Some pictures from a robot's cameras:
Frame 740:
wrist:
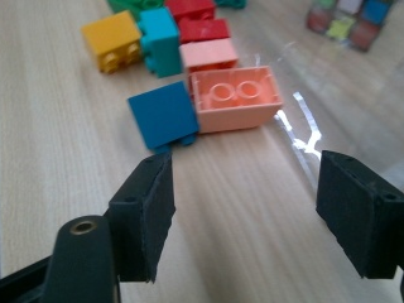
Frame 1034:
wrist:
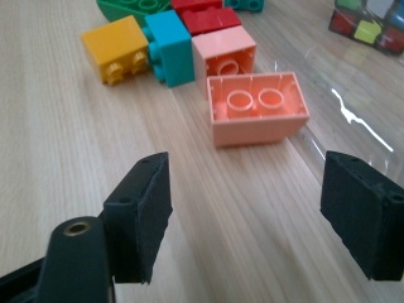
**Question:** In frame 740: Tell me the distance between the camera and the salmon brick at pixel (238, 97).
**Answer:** About 0.160 m.

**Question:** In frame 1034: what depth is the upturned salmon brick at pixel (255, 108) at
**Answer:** Estimated at 0.142 m.

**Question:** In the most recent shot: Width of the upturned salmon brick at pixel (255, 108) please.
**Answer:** My estimate is 0.047 m.

